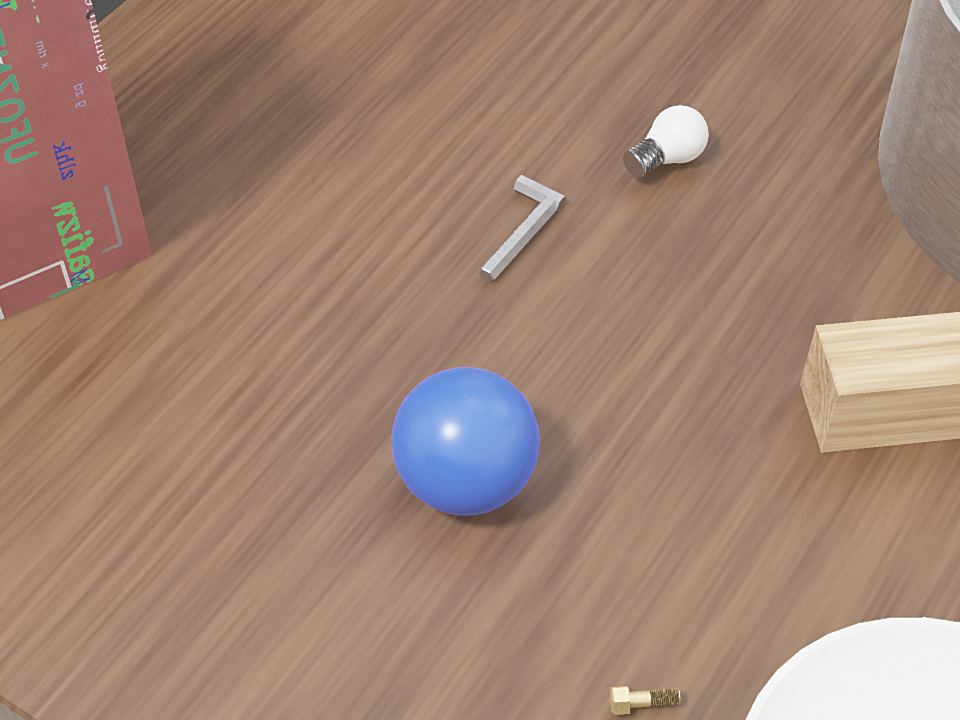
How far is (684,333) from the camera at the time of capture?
68.3cm

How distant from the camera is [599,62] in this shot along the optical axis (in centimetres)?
78.7

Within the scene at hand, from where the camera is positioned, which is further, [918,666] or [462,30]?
[462,30]

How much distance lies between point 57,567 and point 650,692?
0.753 feet

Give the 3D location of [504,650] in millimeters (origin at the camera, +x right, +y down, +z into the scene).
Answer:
(9, 107, 591)

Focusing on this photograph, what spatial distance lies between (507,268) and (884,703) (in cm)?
24.9

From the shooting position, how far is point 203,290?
69.6 cm

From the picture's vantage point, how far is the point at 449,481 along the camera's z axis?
1.933ft

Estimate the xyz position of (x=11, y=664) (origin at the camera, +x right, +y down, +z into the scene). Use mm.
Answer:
(-172, 112, 586)

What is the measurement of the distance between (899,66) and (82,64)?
0.351 m

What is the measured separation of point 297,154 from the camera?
0.747 m

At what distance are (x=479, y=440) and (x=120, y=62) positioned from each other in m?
0.319

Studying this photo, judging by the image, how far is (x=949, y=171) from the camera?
67.0cm

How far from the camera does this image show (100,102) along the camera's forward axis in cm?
63.1

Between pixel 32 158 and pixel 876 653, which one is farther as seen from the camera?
pixel 32 158

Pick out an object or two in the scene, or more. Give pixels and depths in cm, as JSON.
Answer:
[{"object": "bulb", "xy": [669, 141], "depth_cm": 72.5}, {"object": "bolt", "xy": [640, 699], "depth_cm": 57.1}]

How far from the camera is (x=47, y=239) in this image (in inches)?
26.25

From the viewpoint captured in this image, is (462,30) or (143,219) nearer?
(143,219)
